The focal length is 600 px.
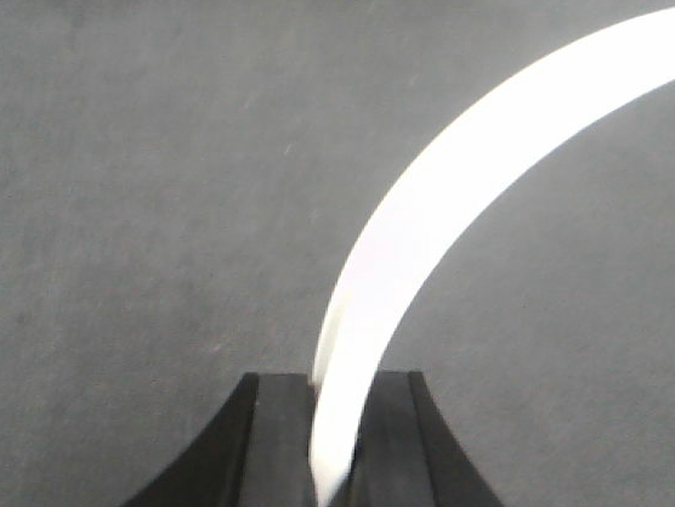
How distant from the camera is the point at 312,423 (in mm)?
94

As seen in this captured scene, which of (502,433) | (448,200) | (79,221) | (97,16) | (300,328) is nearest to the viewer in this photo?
(448,200)

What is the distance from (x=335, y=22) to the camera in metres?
0.596

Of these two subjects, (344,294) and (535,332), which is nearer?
(344,294)

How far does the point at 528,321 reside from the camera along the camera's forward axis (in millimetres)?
413

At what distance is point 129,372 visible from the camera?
14.99 inches

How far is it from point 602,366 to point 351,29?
1.263 feet

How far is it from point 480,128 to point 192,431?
32.0cm

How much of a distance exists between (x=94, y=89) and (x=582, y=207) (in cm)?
42.4

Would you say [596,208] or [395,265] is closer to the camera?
[395,265]

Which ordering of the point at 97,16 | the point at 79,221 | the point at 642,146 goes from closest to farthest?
the point at 79,221 → the point at 642,146 → the point at 97,16

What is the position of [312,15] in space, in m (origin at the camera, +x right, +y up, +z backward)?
(-0.025, 0.239, -0.601)

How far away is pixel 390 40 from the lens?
0.584m

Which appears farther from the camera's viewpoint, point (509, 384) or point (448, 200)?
point (509, 384)

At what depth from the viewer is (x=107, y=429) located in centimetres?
36.1

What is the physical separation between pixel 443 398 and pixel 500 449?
0.141 ft

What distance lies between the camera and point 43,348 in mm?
388

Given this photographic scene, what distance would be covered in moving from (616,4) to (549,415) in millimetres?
471

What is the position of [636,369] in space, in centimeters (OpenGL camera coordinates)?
(19.2, -7.4, -39.7)

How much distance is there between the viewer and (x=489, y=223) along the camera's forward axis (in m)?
0.461

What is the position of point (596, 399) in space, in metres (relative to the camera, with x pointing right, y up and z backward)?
(0.161, -0.091, -0.384)

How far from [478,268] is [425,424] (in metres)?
0.354

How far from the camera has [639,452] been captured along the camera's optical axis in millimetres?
366
